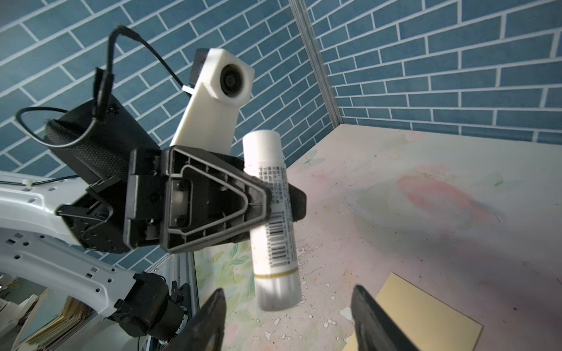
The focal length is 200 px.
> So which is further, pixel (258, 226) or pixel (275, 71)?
pixel (275, 71)
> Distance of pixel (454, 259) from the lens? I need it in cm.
about 30.0 cm
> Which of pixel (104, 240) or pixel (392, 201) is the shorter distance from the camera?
pixel (104, 240)
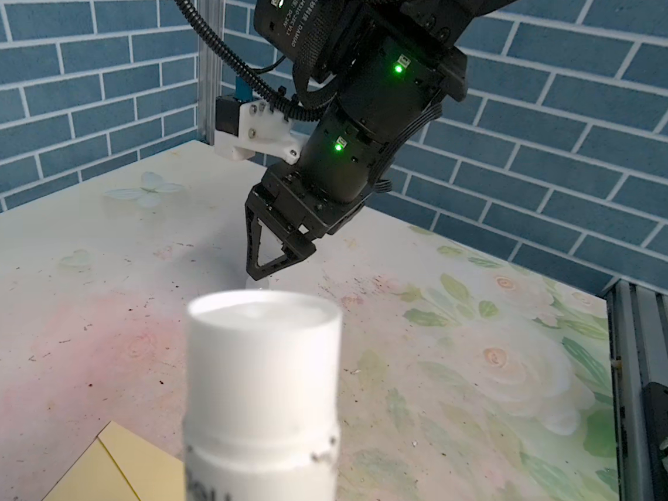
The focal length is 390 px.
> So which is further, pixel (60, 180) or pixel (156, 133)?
pixel (156, 133)
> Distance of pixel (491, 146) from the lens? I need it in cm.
about 64.0 cm
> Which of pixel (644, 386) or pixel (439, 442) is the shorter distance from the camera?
pixel (439, 442)
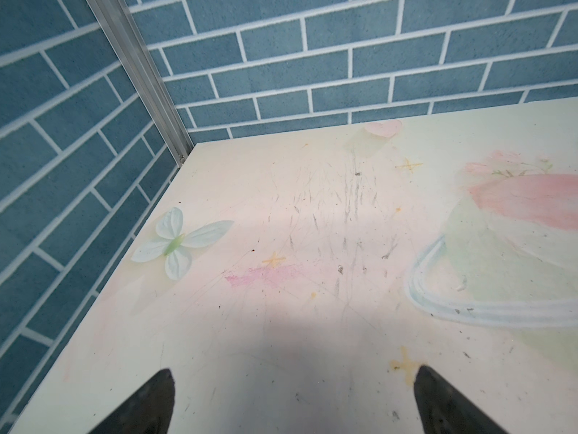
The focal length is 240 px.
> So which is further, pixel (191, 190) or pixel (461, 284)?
pixel (191, 190)
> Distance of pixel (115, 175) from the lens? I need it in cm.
about 37.0 cm
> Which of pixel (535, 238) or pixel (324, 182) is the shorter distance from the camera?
pixel (535, 238)
